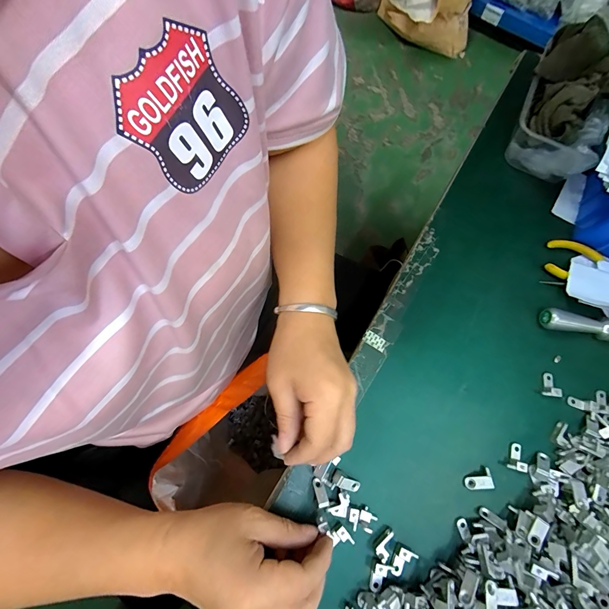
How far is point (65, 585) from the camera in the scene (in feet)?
0.69

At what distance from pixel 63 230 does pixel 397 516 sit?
0.32 m

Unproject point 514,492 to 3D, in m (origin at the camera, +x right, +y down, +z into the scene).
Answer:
(0.192, 0.171, 0.289)

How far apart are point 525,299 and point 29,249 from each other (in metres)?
0.41

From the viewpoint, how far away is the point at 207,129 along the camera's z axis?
0.543 ft

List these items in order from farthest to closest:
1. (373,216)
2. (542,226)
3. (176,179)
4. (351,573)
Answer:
1. (373,216)
2. (542,226)
3. (351,573)
4. (176,179)

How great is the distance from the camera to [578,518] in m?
0.26

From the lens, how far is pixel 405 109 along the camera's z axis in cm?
143.9

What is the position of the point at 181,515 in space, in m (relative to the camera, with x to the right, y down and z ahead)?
(-0.093, 0.160, 0.240)

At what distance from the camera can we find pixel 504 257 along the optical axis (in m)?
0.36

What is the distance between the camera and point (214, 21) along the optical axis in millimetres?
136

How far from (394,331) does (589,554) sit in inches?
8.72

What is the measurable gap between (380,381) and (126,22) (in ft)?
1.00

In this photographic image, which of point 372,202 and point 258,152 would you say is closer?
point 258,152

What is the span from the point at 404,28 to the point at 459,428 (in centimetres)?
201.9

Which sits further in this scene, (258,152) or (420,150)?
(420,150)

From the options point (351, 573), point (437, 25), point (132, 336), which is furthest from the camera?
point (437, 25)

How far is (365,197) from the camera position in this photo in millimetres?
1266

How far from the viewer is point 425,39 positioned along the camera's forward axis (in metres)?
1.58

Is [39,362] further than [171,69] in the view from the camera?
Yes

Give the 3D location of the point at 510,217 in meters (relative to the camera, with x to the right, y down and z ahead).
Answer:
(0.243, -0.102, 0.373)

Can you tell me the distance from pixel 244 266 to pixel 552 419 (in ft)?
1.07

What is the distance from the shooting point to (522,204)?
14.94 inches
